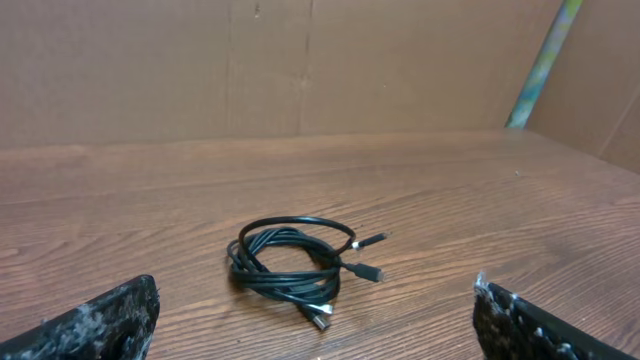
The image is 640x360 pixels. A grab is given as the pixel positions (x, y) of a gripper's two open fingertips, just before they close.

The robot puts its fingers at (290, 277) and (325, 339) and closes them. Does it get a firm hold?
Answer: Yes

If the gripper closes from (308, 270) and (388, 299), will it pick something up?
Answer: Yes

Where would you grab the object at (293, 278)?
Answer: [[214, 249], [281, 250]]

